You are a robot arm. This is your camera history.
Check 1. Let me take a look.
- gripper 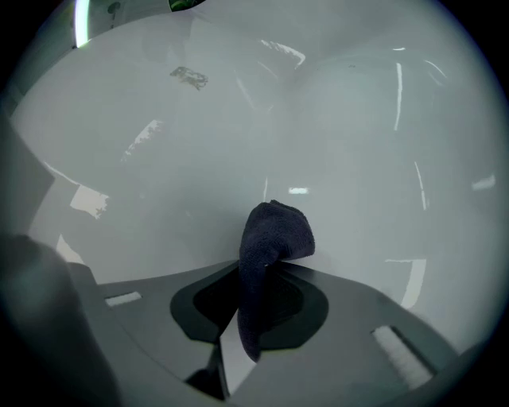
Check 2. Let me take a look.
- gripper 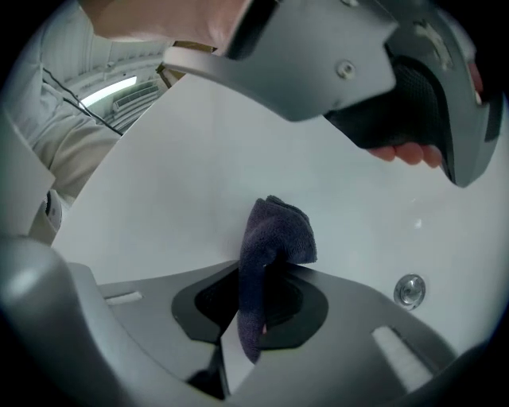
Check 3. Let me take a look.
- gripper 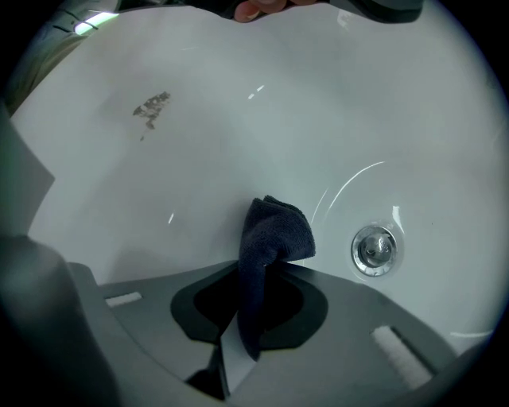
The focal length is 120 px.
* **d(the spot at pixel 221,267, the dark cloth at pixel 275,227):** 5.0 cm.
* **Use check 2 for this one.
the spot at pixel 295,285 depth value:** 6.2 cm.
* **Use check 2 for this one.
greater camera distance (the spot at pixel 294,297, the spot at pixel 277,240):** The spot at pixel 277,240.
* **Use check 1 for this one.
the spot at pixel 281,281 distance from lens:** 7.0 cm.
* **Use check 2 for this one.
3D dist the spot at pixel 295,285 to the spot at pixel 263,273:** 2.9 cm.
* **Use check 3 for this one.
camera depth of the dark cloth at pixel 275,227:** 9.0 cm.
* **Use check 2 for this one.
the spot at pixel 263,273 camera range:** 8.4 cm.
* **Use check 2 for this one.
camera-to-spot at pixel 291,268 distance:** 8.1 cm.
